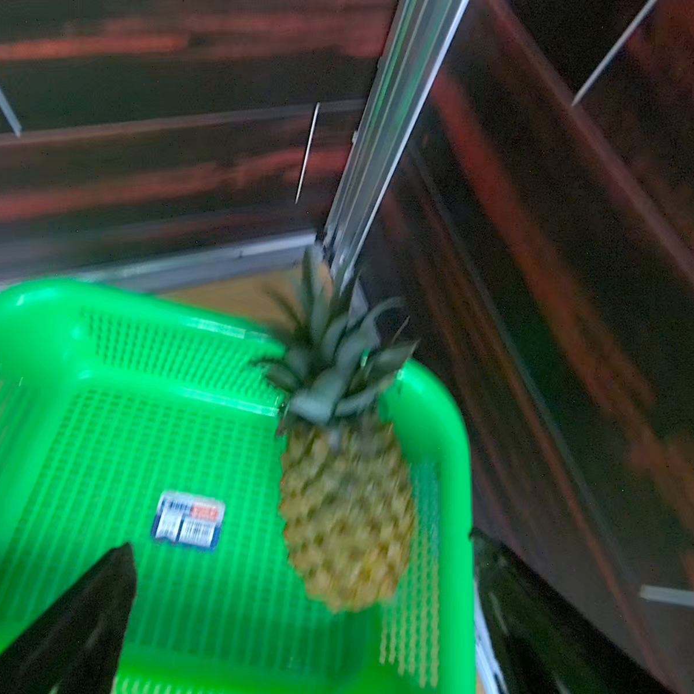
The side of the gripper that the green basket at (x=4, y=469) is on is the left.
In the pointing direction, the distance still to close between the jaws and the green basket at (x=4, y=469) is 16.4cm.
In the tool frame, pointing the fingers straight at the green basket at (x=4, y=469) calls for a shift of 23.2cm left and 12.7cm down.
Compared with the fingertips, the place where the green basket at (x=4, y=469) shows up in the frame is higher.
